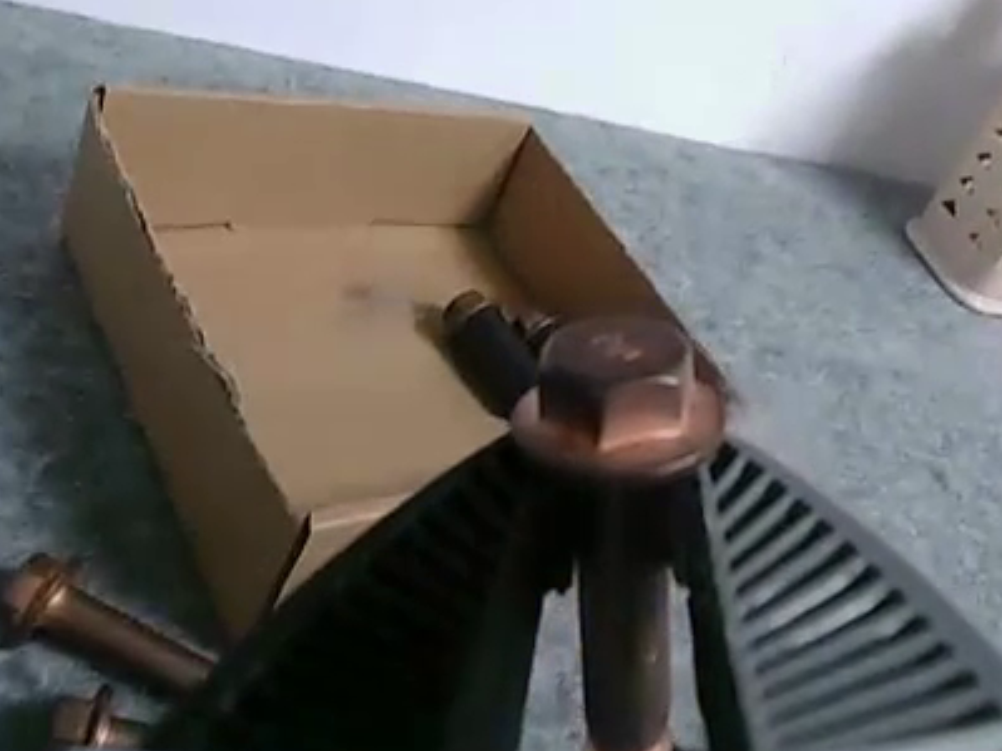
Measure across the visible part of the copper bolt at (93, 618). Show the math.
Actual span ≈ 3.9 cm
Opposite edges: (5, 592), (192, 648)
Span in the image = sqrt((192 - 5)^2 + (648 - 592)^2) = 195 px
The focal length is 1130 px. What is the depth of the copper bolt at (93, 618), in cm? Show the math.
Distance = focal length * actual span / span in the image = 1130 * 3.9 / 195 = 22.6 cm
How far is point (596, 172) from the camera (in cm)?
51.3
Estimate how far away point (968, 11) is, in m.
0.60
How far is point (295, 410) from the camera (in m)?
0.32
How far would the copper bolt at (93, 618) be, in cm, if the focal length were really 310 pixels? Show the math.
Distance = focal length * actual span / span in the image = 310 * 3.9 / 195 = 6.2 cm
